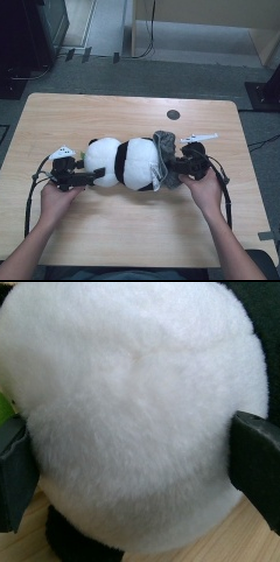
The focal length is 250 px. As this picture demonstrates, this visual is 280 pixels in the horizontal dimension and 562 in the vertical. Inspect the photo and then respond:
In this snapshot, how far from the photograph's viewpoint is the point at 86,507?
83 mm

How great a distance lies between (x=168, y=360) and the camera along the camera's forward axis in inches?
3.18

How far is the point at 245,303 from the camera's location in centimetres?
9.9

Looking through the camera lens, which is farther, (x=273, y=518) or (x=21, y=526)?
(x=21, y=526)

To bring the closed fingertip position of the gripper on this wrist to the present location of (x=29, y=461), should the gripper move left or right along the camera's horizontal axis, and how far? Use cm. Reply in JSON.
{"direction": "left", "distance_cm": 3.2}

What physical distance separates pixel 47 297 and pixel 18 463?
0.054 metres

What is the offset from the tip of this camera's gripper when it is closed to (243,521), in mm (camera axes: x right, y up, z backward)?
(79, -65, -79)

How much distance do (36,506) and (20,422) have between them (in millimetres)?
63

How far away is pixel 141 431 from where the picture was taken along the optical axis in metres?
0.078

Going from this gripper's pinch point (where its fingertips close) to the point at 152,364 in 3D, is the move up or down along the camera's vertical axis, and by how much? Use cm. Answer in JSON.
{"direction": "up", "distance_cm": 2.5}

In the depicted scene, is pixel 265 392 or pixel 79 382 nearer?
pixel 79 382

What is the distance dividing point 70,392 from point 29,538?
0.083m

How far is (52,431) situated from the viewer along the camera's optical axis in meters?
0.080

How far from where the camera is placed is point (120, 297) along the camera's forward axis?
0.257 ft

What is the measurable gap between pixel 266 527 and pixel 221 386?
0.160 metres

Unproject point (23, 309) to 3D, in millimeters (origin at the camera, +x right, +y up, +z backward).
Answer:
(-39, 37, -80)

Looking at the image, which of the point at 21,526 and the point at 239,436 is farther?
the point at 21,526

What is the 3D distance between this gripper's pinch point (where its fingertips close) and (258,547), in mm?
138

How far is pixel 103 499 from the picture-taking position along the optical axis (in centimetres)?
8.1

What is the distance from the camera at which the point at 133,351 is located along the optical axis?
0.259 ft

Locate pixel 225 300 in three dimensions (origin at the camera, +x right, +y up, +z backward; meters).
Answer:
(0.029, 0.042, -0.092)

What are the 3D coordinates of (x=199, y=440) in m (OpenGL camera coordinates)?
(0.019, -0.006, -0.085)

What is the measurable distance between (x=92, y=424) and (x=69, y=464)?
16mm

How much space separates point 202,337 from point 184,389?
19 mm

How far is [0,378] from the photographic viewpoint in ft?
0.288
